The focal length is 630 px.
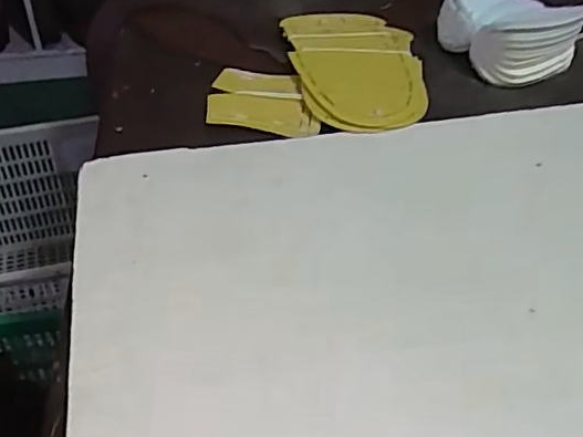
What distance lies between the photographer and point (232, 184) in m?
0.401

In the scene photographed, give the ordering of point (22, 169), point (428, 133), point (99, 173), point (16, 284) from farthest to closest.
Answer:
point (22, 169)
point (16, 284)
point (428, 133)
point (99, 173)

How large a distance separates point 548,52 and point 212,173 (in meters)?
0.298

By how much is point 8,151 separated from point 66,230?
26.6 centimetres

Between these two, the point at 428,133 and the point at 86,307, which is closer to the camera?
the point at 86,307

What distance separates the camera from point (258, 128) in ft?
1.513

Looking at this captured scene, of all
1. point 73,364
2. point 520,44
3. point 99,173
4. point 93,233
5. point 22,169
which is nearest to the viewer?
point 73,364

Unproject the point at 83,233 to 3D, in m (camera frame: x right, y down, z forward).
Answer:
(-0.122, 0.009, 0.365)

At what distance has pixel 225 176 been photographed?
40.9 centimetres

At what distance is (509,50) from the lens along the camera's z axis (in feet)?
1.669

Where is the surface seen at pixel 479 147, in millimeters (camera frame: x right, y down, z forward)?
(129, -49, 452)

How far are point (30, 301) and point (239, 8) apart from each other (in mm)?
616

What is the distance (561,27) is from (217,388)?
1.338ft

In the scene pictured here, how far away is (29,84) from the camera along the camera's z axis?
1965mm

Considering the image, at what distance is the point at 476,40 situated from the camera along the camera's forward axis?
53.5cm

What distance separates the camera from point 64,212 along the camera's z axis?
4.734 ft

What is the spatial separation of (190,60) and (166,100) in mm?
53

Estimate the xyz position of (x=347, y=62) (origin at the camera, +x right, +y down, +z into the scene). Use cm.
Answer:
(4.5, -12.5, 52.1)

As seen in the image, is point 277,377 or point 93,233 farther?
point 93,233

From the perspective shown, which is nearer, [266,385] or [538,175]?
[266,385]

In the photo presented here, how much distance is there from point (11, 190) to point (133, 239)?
1.113 m

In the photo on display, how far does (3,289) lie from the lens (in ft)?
3.183

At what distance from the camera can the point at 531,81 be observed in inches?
20.90
